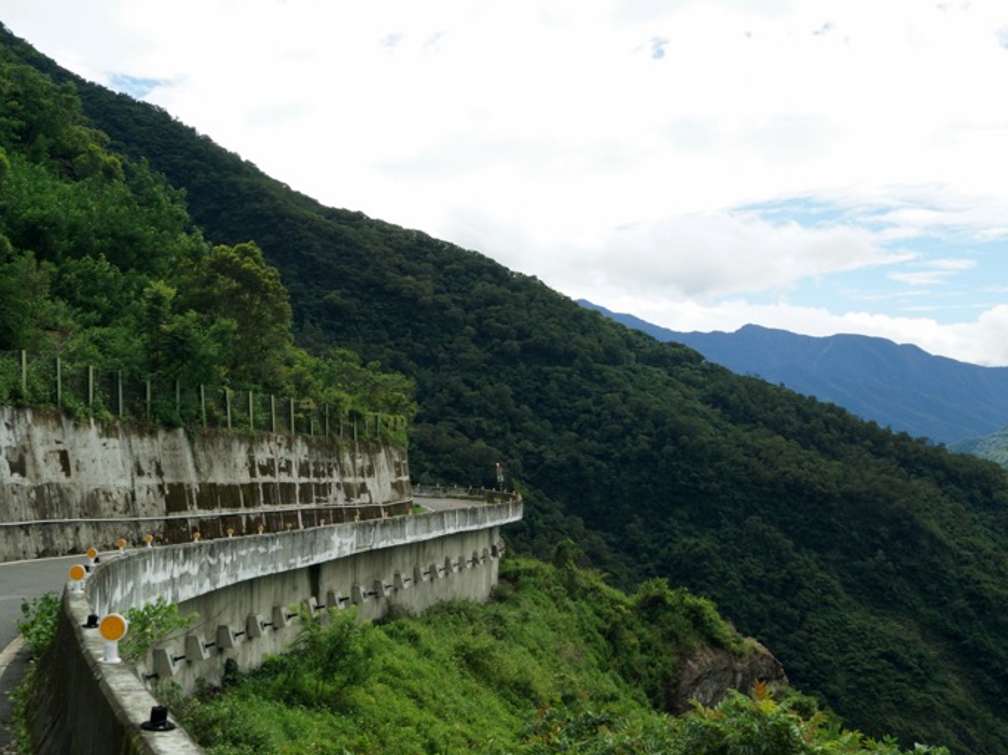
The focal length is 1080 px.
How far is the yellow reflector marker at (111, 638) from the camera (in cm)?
731.6
